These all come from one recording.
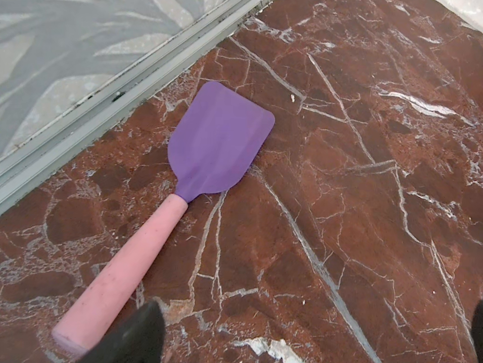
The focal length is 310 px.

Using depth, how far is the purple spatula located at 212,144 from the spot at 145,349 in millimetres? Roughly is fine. 197 millimetres.
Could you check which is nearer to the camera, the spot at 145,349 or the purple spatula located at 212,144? The spot at 145,349.
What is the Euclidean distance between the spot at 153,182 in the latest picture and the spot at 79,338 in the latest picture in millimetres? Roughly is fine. 109 millimetres.
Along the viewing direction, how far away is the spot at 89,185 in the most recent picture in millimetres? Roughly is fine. 285 millimetres.
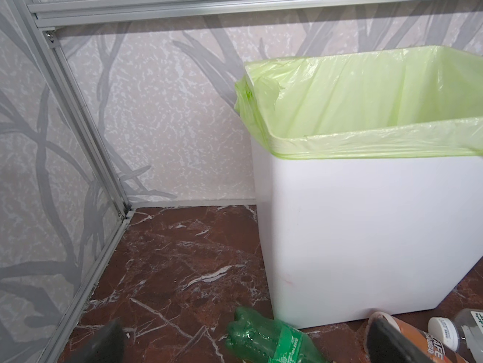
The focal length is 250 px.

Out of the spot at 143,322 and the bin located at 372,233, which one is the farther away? The spot at 143,322.
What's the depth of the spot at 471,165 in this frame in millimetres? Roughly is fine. 208 millimetres.
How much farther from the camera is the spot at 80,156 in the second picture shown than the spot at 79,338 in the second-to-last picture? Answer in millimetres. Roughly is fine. 330 millimetres.
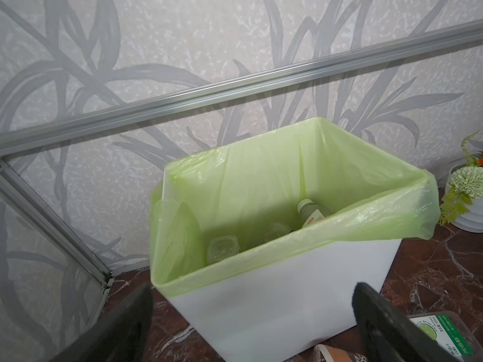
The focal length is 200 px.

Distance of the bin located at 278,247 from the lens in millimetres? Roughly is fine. 182 millimetres.
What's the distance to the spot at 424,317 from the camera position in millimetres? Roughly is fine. 328 millimetres.
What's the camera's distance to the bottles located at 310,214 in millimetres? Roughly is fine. 409 millimetres.
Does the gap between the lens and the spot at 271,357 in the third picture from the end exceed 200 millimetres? Yes.
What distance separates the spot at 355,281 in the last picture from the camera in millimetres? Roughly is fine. 264 millimetres.
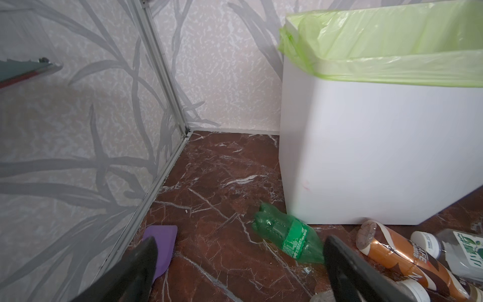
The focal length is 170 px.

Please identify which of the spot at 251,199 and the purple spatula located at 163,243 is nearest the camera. The purple spatula located at 163,243.
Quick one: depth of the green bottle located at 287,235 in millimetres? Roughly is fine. 300 millimetres.
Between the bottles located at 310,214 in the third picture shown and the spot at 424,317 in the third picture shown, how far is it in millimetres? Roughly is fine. 244 millimetres.
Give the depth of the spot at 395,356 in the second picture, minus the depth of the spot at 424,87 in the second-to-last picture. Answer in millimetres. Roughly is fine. -382 millimetres.
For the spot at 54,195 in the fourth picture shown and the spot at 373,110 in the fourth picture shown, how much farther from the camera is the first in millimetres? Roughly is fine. 130 millimetres.
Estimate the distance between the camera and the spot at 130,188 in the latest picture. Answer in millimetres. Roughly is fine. 459 millimetres.
